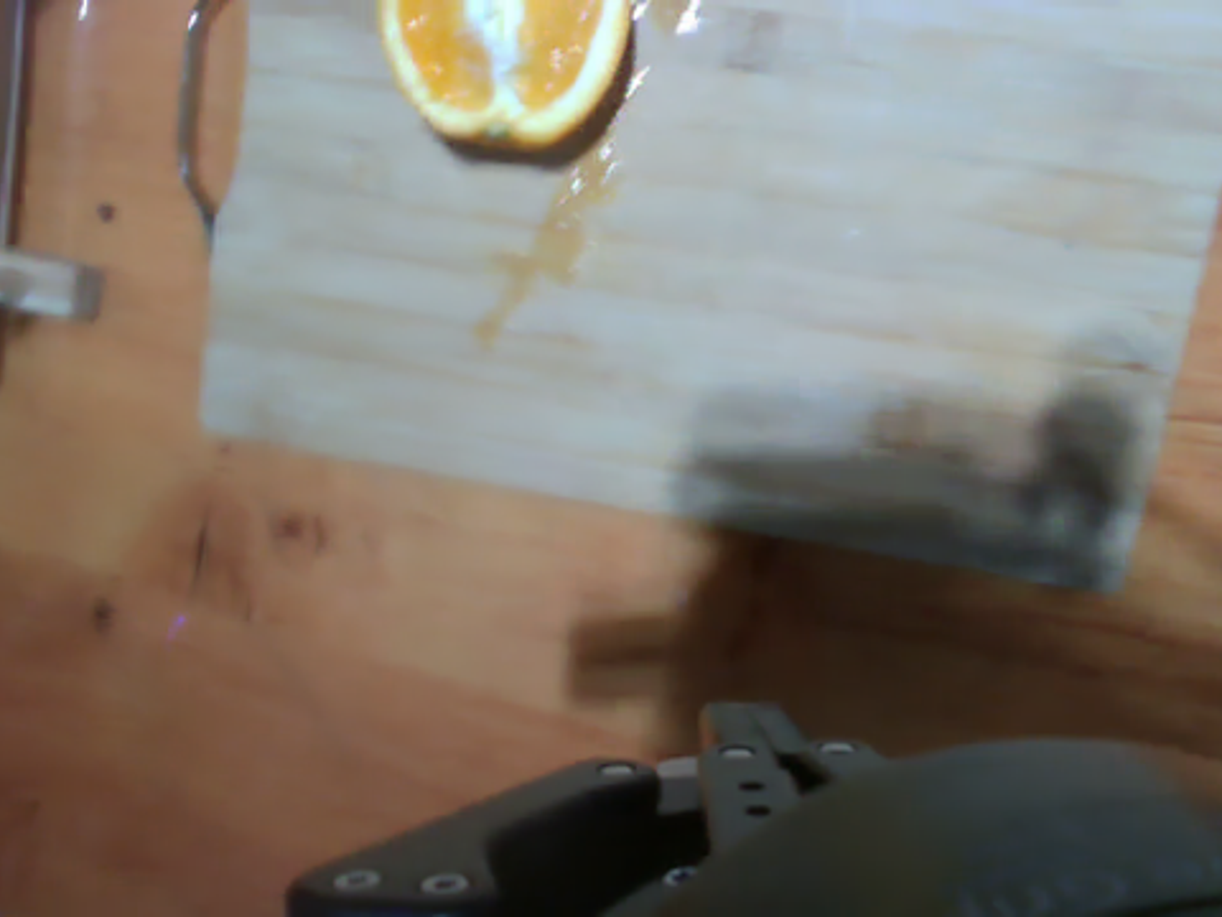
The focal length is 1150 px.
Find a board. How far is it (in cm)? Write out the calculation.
Position in the image: (798, 317)
Opposite edges: (241, 153), (1195, 297)
Apparent size = sqrt((1195 - 241)**2 + (297 - 153)**2) = 965 px
Actual size ~ 32.4 cm
Distance = focal length * actual size / apparent size = 1150 * 32.4 / 965 = 38.6 cm
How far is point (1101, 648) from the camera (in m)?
0.403
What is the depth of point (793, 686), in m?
0.424
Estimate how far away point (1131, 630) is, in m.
0.400
